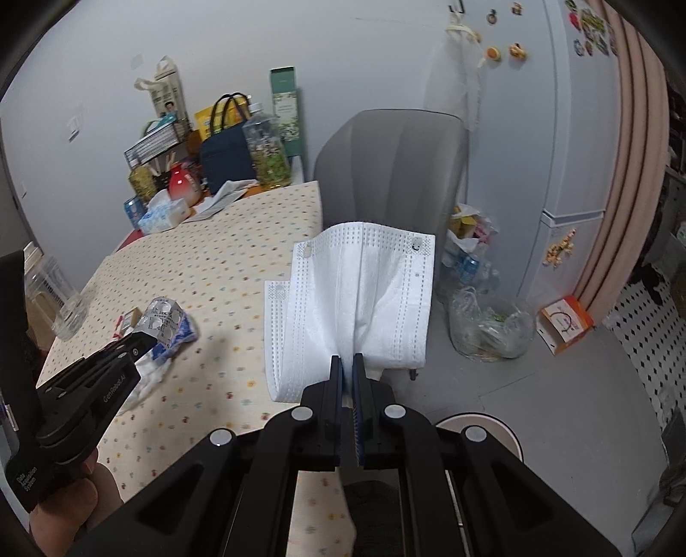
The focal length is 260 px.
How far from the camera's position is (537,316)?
0.982 m

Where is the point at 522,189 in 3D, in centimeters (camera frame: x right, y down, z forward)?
(64.5, -37.7, 73.0)

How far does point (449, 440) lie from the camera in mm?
68

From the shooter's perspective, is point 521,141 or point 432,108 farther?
point 432,108

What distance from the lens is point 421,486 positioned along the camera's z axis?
0.046m

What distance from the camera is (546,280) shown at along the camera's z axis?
2.725 feet

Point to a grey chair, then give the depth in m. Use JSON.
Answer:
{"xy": [395, 167], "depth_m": 0.591}

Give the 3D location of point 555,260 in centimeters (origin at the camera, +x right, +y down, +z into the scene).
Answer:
(80.4, -12.8, 74.9)

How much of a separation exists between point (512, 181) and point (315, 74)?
83.4 centimetres

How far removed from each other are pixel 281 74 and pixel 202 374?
0.943m

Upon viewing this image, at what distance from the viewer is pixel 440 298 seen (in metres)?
1.219

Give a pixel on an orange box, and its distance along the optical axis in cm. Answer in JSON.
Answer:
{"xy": [566, 324], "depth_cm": 85.6}

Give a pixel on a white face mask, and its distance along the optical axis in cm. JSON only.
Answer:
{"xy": [360, 300], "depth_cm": 12.6}

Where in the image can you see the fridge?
(558,129)

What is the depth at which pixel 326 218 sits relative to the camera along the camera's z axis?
78.0cm

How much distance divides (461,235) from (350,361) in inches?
44.58

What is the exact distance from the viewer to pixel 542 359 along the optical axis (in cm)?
88.8

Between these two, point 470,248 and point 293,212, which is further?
point 470,248

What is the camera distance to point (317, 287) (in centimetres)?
14.3

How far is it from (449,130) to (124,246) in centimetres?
94.4

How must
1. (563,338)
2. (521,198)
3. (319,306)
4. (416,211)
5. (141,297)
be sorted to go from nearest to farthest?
(319,306) → (141,297) → (416,211) → (521,198) → (563,338)

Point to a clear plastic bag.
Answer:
(489, 326)
